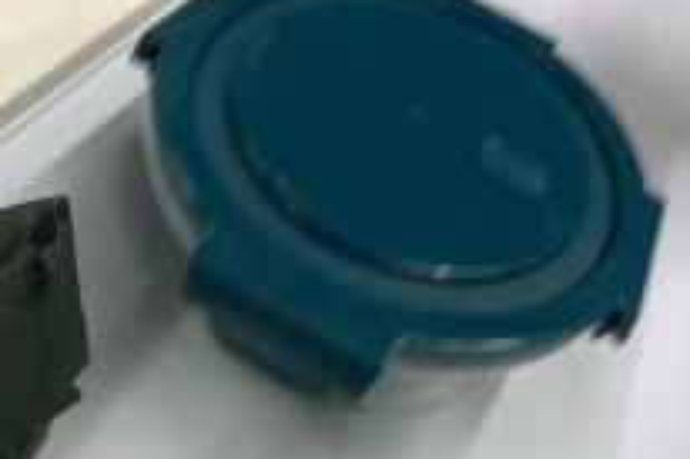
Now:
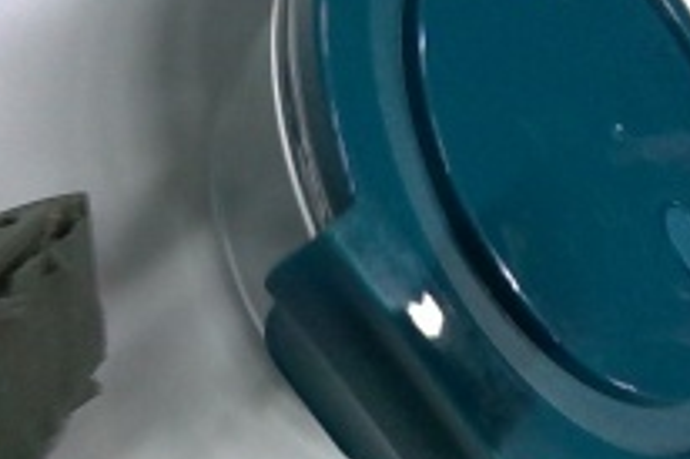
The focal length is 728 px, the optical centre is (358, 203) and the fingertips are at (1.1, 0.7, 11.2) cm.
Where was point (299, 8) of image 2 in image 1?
[159, 131]
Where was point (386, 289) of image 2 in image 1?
[241, 270]
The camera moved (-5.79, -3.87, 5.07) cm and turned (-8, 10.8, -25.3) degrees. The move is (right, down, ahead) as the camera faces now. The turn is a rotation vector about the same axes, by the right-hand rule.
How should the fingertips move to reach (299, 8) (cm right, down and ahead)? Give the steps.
Same point in image 1: (159, 131)
Lens distortion: small
With the camera's turn undone = (159, 131) rotated by (8, -10.8, 25.3) degrees = (77, -99)
Disparity in x = 77 - 299 = -222 px
Pixels from centre = 77 - 358 = -281 px
Depth = (focal length * move right - pixels from centre * move ahead) / disparity = (728 * (-5.79) - (-281) * 5.07) / (-222) = (-4215.12 - (-1424.67)) / (-222) = -2790.45 / (-222) = 12.6 cm
Right of the camera = (x - centre x) * depth / focal length = (299 - 358) * 12.6 / 728 = -1.0 cm
Down from the camera = (y - centre y) * depth / focal length = (8 - 203) * 12.6 / 728 = -3.4 cm
Offset = (right, down, depth) - fingertips = (-1.0, -3.4, 12.6) - (1.1, 0.7, 11.2) = (-2.1, -4.1, 1.4) cm
Between the fingers? no
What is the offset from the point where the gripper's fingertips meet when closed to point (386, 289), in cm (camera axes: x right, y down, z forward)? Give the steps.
Same point in image 1: (241, 270)
Lens distortion: small
With the camera's turn undone = (241, 270) rotated by (8, -10.8, 25.3) degrees = (102, 81)
Disparity in x = 102 - 386 = -284 px
Pixels from centre = 102 - 358 = -256 px
Depth = (focal length * move right - pixels from centre * move ahead) / disparity = (728 * (-5.79) - (-256) * 5.07) / (-284) = (-4215.12 - (-1297.92)) / (-284) = -2917.2 / (-284) = 10.3 cm
Right of the camera = (x - centre x) * depth / focal length = (386 - 358) * 10.3 / 728 = 0.4 cm
Down from the camera = (y - centre y) * depth / focal length = (289 - 203) * 10.3 / 728 = 1.2 cm
Offset = (right, down, depth) - fingertips = (0.4, 1.2, 10.3) - (1.1, 0.7, 11.2) = (-0.7, 0.5, -0.9) cm
Between the fingers? yes
